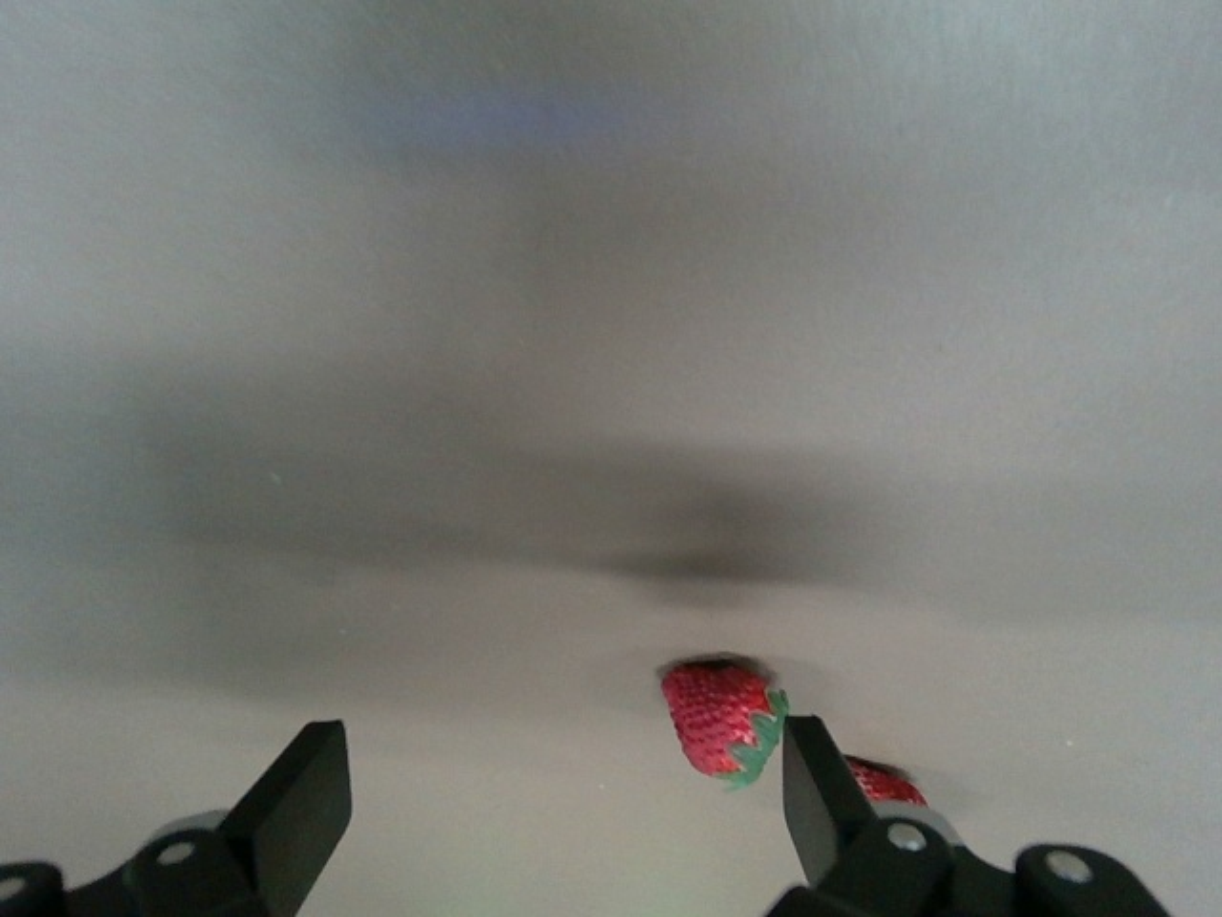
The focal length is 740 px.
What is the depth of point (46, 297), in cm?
18.3
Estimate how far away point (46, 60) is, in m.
0.152
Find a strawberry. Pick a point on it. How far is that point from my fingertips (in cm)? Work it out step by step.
Where the fingertips would meet: pixel (567, 730), depth ≈ 16.4 cm
Strawberry: pixel (728, 715), depth ≈ 20.6 cm
Ahead = object depth - fingertip depth = 20.6 - 16.4 = 4.2 cm
Right of the fingertips ≈ 4.2 cm
Down from the fingertips ≈ 1.1 cm
Total distance = √(ahead² + right² + down²) = √(4.2² + 4.2² + 1.1²) = 6.0 cm
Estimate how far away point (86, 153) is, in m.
0.161
